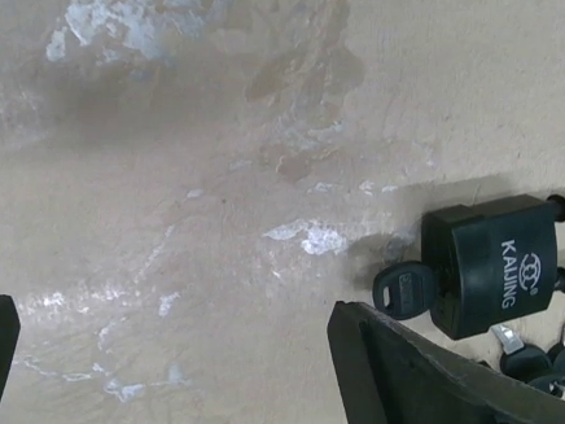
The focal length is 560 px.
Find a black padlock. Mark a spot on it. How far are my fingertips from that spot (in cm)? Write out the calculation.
Where the fingertips would meet: at (172, 309), depth ≈ 14.8 cm
Black padlock: at (489, 243), depth ≈ 23.0 cm
Forward = object depth − fingertip depth = 23.0 − 14.8 = 8.2 cm
Right of the fingertips ≈ 12.7 cm
Down from the fingertips ≈ -1.3 cm
Total distance = √(forward² + right² + down²) = √(8.2² + 12.7² + (-1.3)²) = 15.2 cm
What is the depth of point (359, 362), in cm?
12.3
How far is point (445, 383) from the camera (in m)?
0.087
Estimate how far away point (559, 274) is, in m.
0.262
